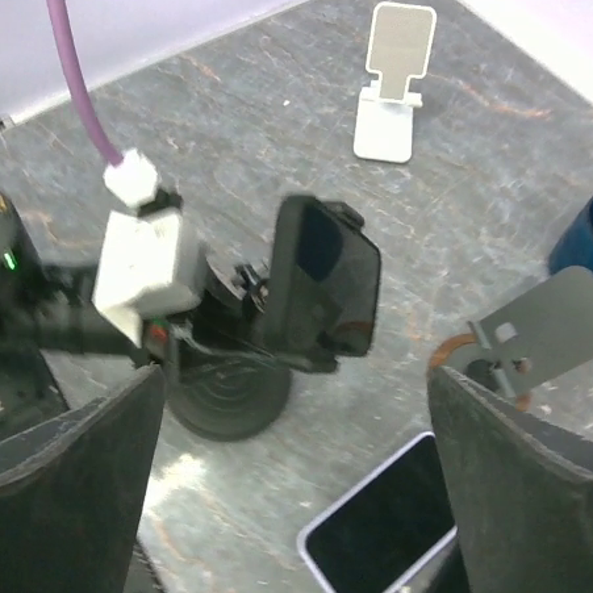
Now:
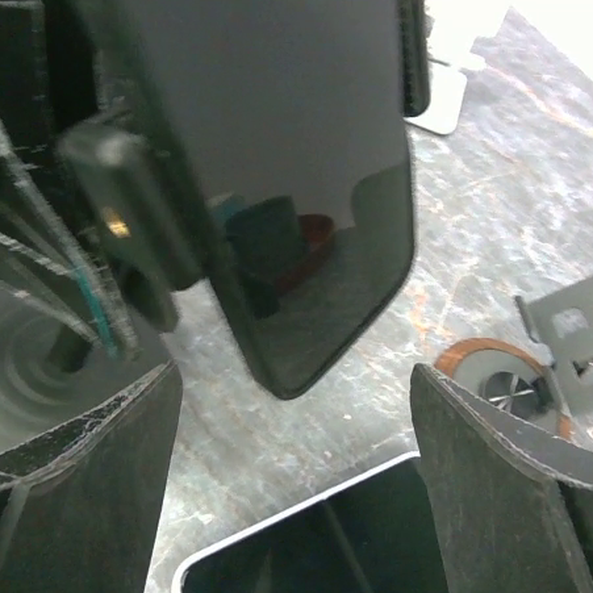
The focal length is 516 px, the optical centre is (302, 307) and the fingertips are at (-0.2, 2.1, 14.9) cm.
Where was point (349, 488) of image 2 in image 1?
[388, 466]
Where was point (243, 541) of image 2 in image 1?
[334, 514]
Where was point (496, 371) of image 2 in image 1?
[473, 360]
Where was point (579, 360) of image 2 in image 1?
[515, 358]
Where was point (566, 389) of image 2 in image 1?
[510, 378]
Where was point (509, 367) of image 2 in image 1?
[482, 353]
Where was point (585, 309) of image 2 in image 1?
[514, 323]
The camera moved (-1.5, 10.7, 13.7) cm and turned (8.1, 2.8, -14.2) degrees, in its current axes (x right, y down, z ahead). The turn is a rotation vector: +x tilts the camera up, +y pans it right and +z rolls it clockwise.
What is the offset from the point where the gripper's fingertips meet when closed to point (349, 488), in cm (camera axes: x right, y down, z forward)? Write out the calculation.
Same point in image 1: (388, 466)
Lens distortion: small
Without the rotation = (388, 466) rotated by (-8.1, -2.8, 14.2) degrees = (314, 563)
Parallax in y = 563 - 488 = 75 px
Pixels from centre = 563 - 307 = 256 px
Depth = (focal length · move down - pixels from centre · move ahead) / parallax = (516 · 10.7 - 256 · 13.7) / 75 = (5521.2 - 3507.2) / 75 = 2014 / 75 = 26.9 cm
Right of the camera = (x - centre x) · depth / focal length = (349 - 302) · 26.9 / 516 = 2.5 cm
Down from the camera = (y - centre y) · depth / focal length = (488 - 307) · 26.9 / 516 = 9.4 cm
From the fingertips = (right, down, depth) - fingertips = (2.5, 9.4, 26.9) - (-0.2, 2.1, 14.9) = (2.7, 7.3, 12.0) cm
If I closed now, would that point be between the fingertips? no
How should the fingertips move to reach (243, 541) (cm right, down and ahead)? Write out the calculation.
Same point in image 1: (334, 514)
Lens distortion: small
Without the rotation = (334, 514) rotated by (-8.1, -2.8, 14.2) degrees = (245, 602)
Parallax in y = 602 - 541 = 61 px
Pixels from centre = 602 - 307 = 295 px
Depth = (focal length · move down - pixels from centre · move ahead) / parallax = (516 · 10.7 - 295 · 13.7) / 61 = (5521.2 - 4041.5) / 61 = 1479.7 / 61 = 24.3 cm
Right of the camera = (x - centre x) · depth / focal length = (243 - 302) · 24.3 / 516 = -2.8 cm
Down from the camera = (y - centre y) · depth / focal length = (541 - 307) · 24.3 / 516 = 11.0 cm
From the fingertips = (right, down, depth) - fingertips = (-2.8, 11.0, 24.3) - (-0.2, 2.1, 14.9) = (-2.6, 8.9, 9.4) cm
If I closed now, would that point be between the fingertips? no
